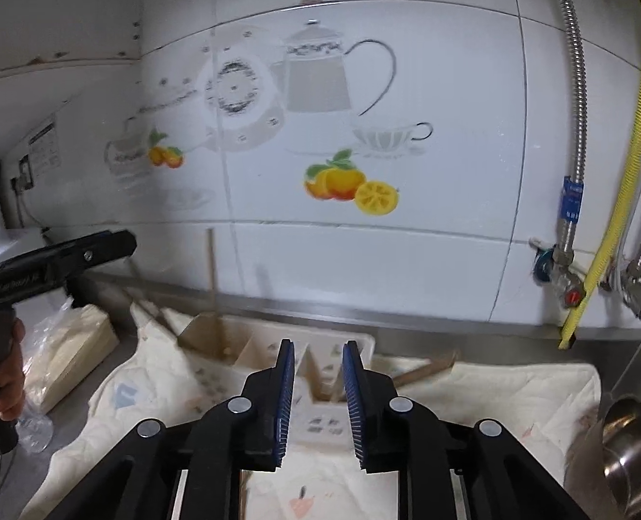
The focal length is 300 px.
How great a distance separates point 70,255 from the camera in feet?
0.431

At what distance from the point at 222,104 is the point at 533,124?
1.089 ft

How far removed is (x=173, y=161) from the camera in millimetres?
340

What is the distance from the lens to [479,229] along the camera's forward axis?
0.284 meters

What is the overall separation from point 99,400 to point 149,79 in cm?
46.9

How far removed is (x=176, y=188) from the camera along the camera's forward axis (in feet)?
1.172

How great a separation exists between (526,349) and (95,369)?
69.2 cm

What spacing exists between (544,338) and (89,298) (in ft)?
2.683

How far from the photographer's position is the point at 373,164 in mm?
287

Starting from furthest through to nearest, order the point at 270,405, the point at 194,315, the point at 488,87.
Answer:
the point at 194,315 > the point at 488,87 > the point at 270,405

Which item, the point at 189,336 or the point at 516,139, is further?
the point at 189,336

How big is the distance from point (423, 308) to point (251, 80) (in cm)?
32.9

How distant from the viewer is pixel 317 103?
0.271 metres

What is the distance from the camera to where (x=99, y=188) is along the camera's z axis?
0.395 meters

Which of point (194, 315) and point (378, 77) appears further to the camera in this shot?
point (194, 315)

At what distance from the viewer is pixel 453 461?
0.059 m

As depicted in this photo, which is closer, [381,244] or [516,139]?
[516,139]

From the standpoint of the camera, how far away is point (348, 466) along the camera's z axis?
0.277 metres

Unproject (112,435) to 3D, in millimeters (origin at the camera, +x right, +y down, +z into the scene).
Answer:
(-289, 240, 284)

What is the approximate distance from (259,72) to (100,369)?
541 mm

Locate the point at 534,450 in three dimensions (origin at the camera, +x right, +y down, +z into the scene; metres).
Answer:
(0.274, 0.236, 0.245)

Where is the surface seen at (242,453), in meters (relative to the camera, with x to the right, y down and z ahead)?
(-0.019, 0.047, 0.059)

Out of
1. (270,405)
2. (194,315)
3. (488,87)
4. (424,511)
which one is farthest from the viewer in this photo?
(194,315)
